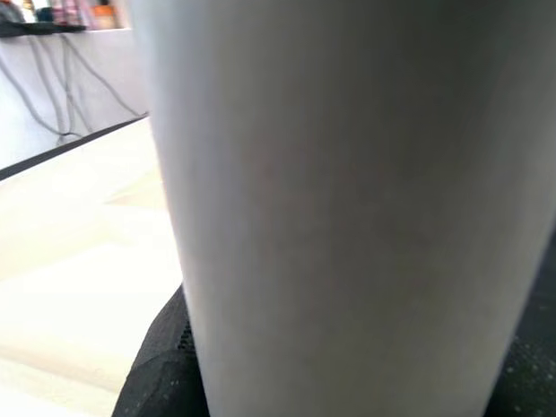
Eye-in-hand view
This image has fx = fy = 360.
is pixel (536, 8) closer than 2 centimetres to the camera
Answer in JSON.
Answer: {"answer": false}
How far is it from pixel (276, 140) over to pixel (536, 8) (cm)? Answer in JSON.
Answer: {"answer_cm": 2.9}
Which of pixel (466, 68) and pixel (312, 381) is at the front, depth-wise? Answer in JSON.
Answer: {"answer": "pixel (466, 68)"}
